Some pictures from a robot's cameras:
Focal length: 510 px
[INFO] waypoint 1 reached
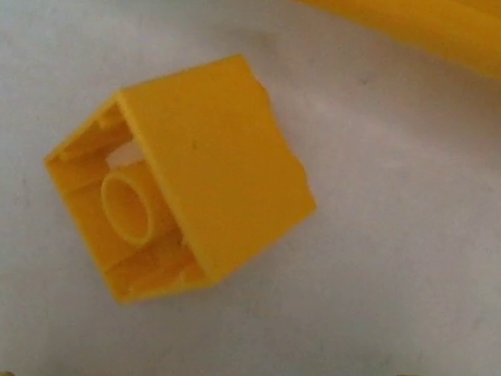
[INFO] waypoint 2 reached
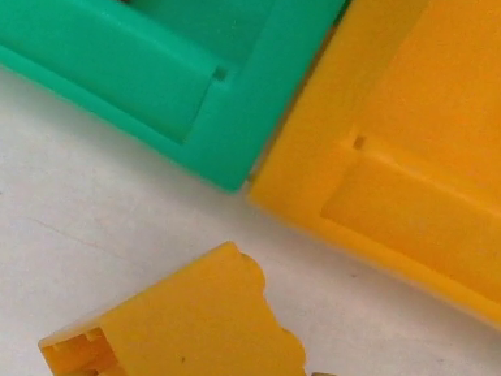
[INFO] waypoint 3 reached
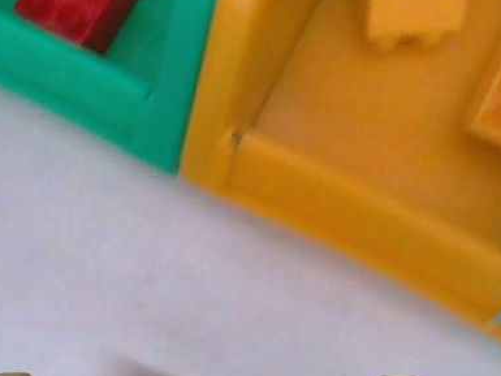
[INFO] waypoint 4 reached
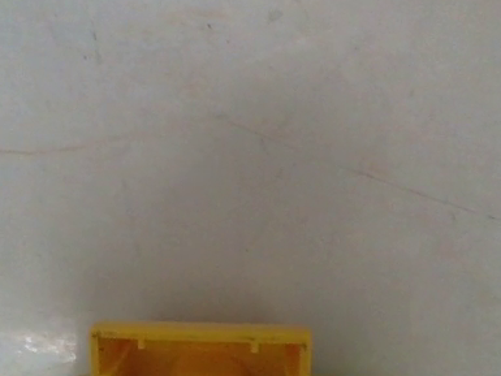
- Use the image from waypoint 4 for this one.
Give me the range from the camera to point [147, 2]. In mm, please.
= 90
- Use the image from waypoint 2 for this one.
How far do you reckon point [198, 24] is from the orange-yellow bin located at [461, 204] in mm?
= 88
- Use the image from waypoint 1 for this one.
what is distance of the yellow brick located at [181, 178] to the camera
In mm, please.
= 74
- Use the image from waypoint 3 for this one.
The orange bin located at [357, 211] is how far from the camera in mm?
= 148
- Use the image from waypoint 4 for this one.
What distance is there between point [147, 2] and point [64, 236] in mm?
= 45
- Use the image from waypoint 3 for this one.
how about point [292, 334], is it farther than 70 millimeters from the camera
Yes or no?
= yes
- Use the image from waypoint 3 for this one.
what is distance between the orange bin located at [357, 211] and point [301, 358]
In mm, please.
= 67
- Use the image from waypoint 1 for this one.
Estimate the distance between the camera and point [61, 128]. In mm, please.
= 102
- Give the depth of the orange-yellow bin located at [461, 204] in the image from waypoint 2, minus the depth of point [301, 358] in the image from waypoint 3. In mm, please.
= -82
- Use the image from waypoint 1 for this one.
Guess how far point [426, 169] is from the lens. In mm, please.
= 108
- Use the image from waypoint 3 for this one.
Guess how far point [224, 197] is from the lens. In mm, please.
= 160
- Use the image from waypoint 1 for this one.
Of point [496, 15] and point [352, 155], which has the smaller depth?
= point [496, 15]
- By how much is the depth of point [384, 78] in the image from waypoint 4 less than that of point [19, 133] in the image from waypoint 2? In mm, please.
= 51
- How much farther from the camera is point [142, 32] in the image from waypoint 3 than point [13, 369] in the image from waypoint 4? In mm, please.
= 104
